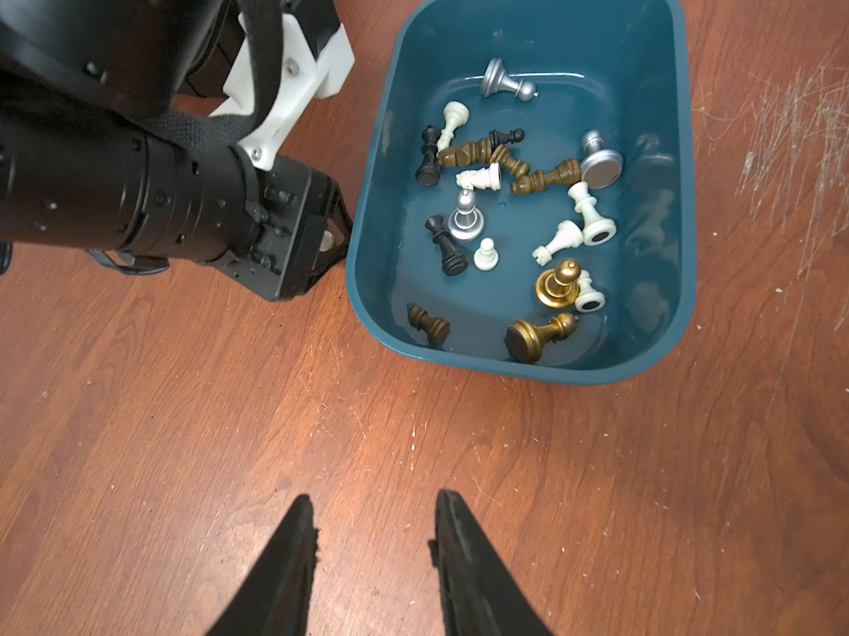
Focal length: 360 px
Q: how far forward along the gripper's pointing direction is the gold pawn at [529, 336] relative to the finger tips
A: The gold pawn at [529, 336]: 12.0 cm.
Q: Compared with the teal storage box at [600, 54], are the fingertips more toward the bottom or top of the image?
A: The fingertips are closer to the bottom edge than the teal storage box at [600, 54].
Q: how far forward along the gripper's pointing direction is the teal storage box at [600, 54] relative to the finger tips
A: The teal storage box at [600, 54]: 23.9 cm.
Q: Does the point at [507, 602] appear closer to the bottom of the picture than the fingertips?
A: Yes.
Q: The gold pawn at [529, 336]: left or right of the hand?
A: From what I can see, right.
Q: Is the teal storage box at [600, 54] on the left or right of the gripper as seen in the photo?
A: For the teal storage box at [600, 54], it's right.
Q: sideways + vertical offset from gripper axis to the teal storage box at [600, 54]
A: You'd move 15.0 cm right and 12.9 cm up.
